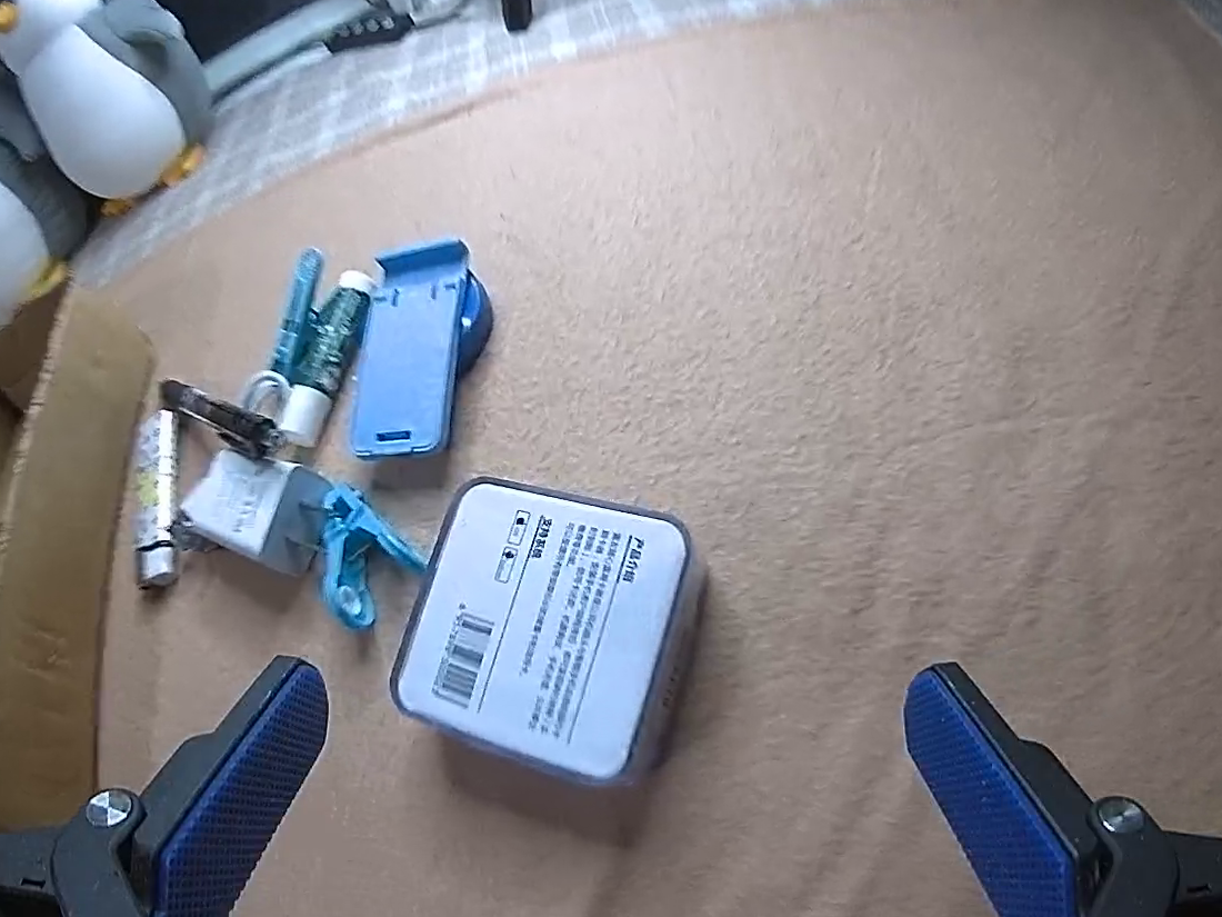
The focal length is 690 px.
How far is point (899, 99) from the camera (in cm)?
23.9
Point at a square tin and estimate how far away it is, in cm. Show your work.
Pixel: (543, 623)
Opposite edges: (512, 758), (591, 499)
Size in pixels = √((591 - 512)² + (758 - 499)²) = 271 px
Physical size ≈ 6.8 cm
Depth = focal length × physical size / size in pixels = 690 × 6.8 / 271 = 17.3 cm
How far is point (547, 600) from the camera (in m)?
0.169
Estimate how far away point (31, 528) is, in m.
0.201
